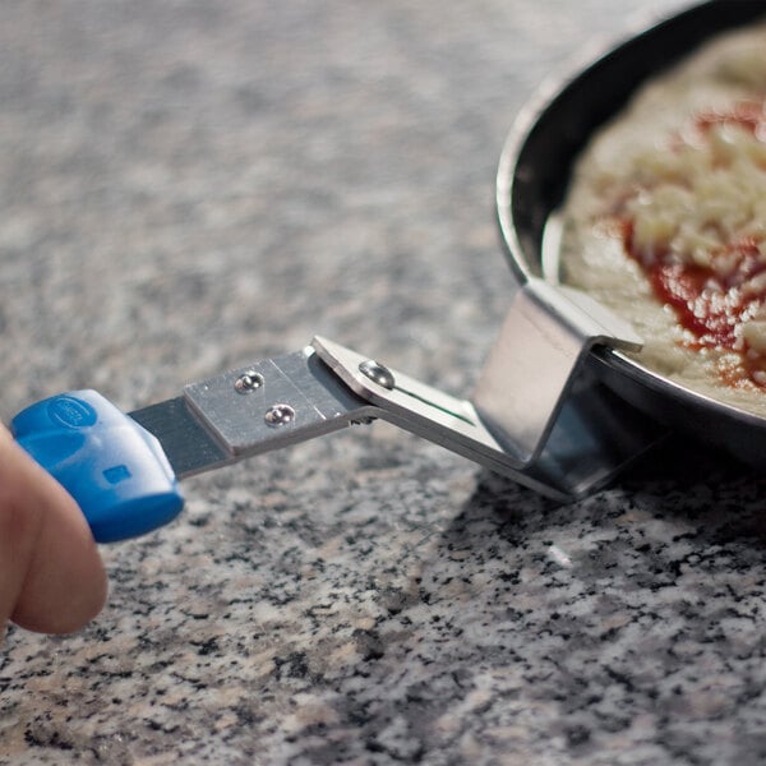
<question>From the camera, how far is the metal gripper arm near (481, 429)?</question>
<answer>43.4cm.</answer>
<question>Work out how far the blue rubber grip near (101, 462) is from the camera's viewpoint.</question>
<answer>37.8cm.</answer>
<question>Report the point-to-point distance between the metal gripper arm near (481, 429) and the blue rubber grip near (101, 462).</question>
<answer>10.0cm.</answer>
